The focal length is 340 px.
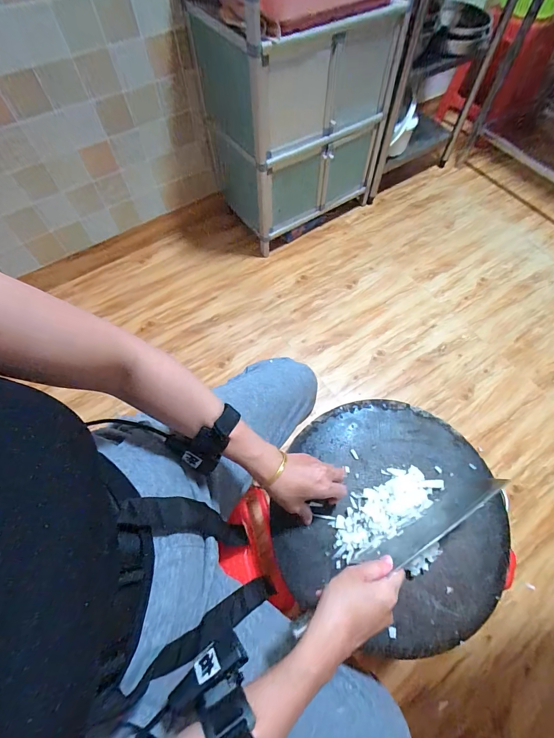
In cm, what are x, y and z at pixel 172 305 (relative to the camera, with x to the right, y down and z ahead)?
(-40.0, -24.4, 135.8)

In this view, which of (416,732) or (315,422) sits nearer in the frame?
(315,422)

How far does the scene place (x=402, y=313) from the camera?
1.26m

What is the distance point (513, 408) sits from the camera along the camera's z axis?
42.41 inches

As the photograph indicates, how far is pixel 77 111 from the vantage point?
1.03 meters

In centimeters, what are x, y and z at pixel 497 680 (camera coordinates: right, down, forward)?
(55.4, 78.0, 76.6)

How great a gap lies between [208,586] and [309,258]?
1.26 meters

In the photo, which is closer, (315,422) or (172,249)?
(315,422)

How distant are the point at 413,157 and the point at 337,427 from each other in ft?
4.96

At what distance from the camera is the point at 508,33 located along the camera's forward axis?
4.270ft

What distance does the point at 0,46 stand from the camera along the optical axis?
88.8cm

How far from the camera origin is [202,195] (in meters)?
1.39

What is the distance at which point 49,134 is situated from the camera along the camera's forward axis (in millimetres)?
1011

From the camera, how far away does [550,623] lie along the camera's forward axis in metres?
0.81

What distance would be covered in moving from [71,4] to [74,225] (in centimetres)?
55.5

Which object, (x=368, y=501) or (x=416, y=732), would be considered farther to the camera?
(x=416, y=732)

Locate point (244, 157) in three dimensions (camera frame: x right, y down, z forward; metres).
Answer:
(-0.101, -0.710, 1.184)

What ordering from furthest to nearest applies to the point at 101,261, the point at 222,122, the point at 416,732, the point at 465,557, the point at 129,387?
the point at 101,261 → the point at 222,122 → the point at 416,732 → the point at 465,557 → the point at 129,387

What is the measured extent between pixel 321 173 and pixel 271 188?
0.22 metres

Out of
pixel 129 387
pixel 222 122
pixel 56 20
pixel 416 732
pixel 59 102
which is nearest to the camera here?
pixel 129 387

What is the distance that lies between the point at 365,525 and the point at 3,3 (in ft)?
4.34

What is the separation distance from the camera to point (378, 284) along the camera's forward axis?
1346 mm

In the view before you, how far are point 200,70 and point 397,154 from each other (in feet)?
2.72
